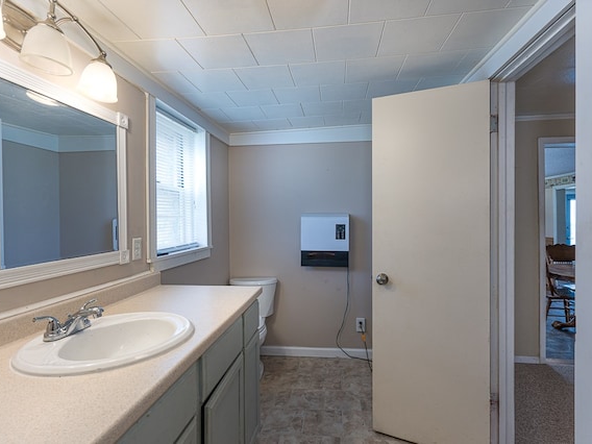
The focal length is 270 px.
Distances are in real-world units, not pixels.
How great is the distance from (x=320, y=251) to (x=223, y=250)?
2.98 feet

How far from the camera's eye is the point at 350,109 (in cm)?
212

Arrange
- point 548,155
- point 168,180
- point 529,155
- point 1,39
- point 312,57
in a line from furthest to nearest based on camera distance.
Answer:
point 548,155 > point 529,155 > point 168,180 > point 312,57 > point 1,39

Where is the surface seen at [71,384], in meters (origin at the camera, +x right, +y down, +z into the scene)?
(-0.55, 0.40, 0.68)

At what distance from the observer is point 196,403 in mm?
912

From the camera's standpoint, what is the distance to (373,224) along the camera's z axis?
1657 mm

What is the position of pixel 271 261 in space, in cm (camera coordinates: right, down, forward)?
(-24, 38, 265)

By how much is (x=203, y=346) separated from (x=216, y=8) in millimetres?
1262

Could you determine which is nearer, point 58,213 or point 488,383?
point 58,213

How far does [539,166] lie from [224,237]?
293cm

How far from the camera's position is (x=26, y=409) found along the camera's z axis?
587 mm

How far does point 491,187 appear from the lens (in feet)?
4.79

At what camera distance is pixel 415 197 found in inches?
61.1

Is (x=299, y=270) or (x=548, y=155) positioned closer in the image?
(x=299, y=270)

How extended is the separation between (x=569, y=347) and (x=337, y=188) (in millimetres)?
2744

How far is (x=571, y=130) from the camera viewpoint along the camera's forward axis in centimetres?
235

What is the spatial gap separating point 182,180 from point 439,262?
1.87 metres

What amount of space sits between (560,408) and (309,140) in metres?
2.75

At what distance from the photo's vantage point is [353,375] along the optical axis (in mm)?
2251

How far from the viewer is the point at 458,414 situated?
1497 mm

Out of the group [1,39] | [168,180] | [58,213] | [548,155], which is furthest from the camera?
[548,155]

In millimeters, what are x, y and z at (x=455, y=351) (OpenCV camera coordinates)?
(884, 716, 1491)

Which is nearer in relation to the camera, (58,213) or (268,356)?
(58,213)
